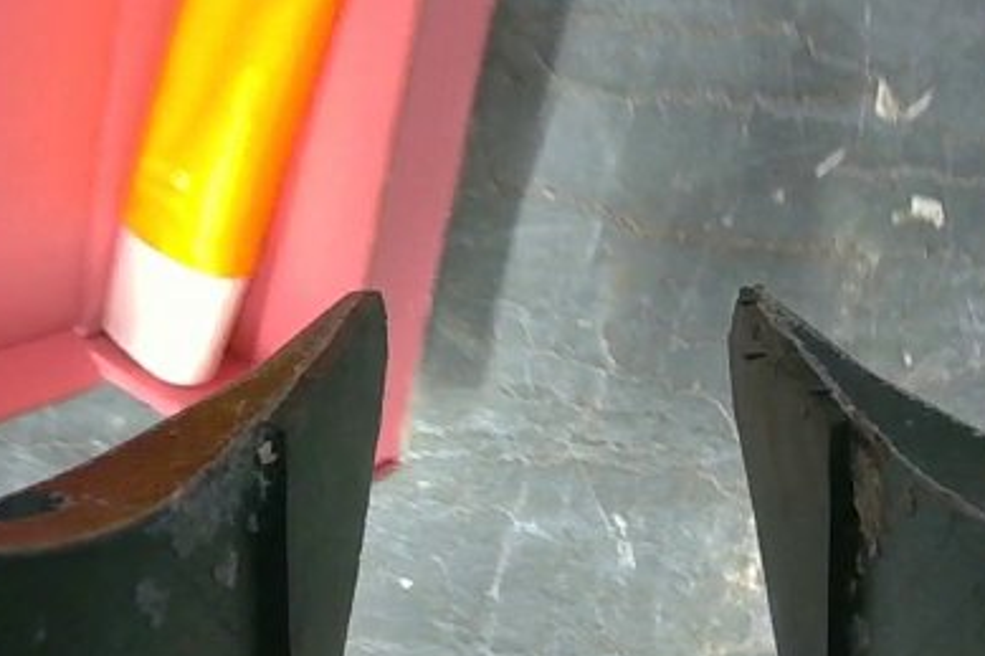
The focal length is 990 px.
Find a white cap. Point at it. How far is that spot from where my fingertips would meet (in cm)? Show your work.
Where the fingertips would meet: pixel (555, 320), depth ≈ 14.9 cm
White cap: pixel (173, 312), depth ≈ 21.5 cm
Forward = object depth − fingertip depth = 21.5 − 14.9 = 6.6 cm
Right of the fingertips ≈ -8.4 cm
Down from the fingertips ≈ 0.7 cm
Total distance = √(forward² + right² + down²) = √(6.6² + (-8.4)² + 0.7²) = 10.7 cm
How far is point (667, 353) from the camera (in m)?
0.230
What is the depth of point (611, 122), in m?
0.224
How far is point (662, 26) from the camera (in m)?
0.219
